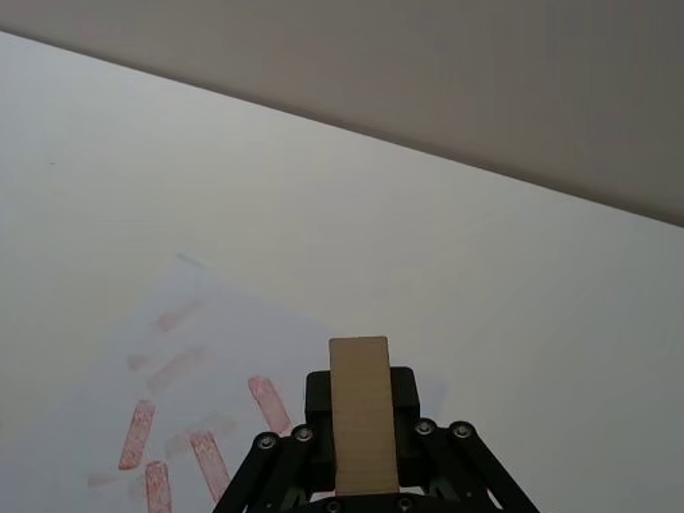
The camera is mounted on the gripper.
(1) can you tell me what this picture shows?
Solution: a black gripper with a flat tan wooden-looking block is over a white surface, near a white sheet of paper with red and faded pink rectangular marks.
(2) camera to the point at (80,80) distance pls
Use centimetres.
Solution: roughly 51.8cm
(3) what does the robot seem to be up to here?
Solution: it looks like it's stamping red marks onto a sheet of paper with a block.
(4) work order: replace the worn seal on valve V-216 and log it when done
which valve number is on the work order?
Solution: V-216
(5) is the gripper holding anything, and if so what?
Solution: yeah, it's holding a flat, light brown block that looks like wood.
(6) I'd like the distance from the camera to the printed paper at (185,385). Use centimetres.
Solution: roughly 32.4cm
(7) I want to know how far the point at (589,222) is from the camera. Use centimetres.
Solution: roughly 38.5cm
